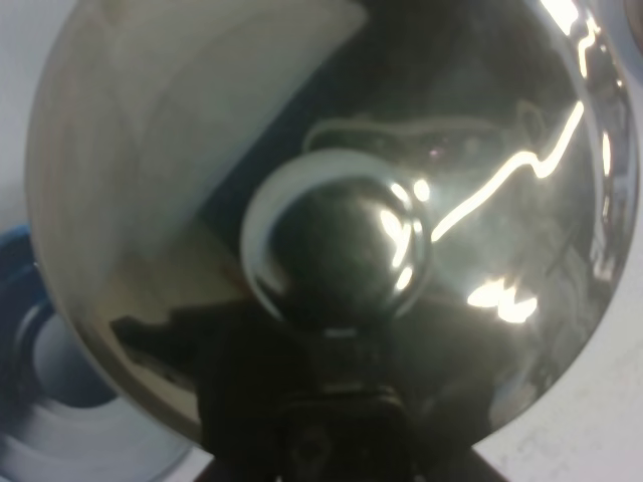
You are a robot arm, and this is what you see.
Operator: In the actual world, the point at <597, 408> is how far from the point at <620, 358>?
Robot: roughly 2.1 centimeters
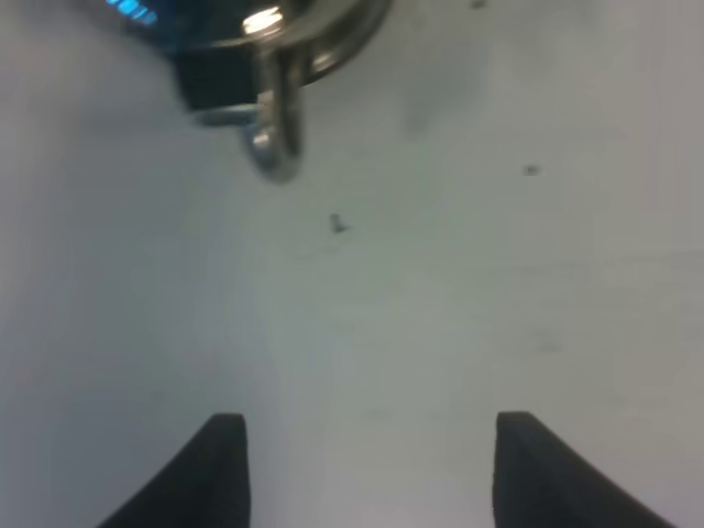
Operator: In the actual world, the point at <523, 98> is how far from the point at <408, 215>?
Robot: roughly 5.3 centimeters
